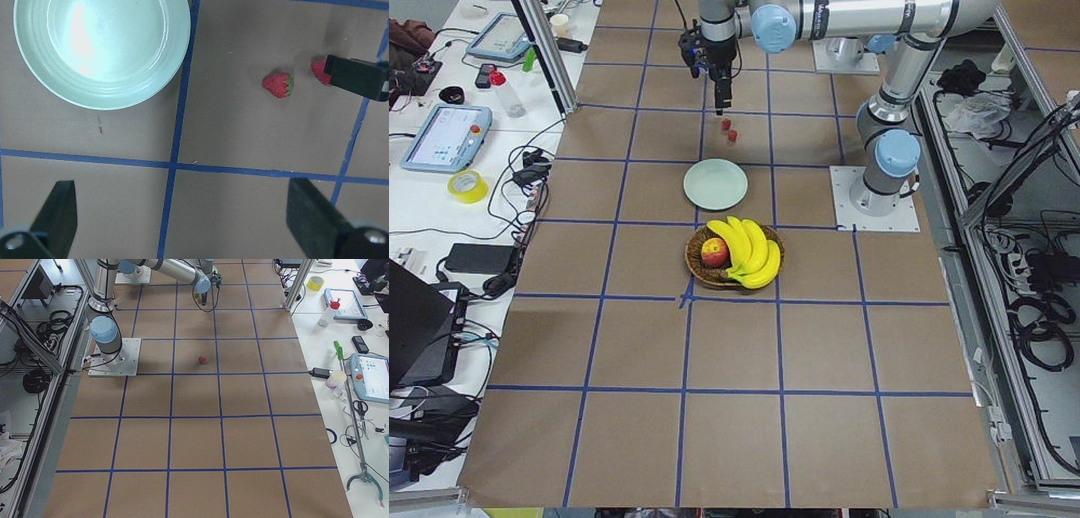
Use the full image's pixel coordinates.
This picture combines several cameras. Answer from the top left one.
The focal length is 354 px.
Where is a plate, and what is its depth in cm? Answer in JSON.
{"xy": [102, 19], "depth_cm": 41.5}
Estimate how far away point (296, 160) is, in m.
0.489
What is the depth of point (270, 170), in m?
0.494
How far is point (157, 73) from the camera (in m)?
0.427
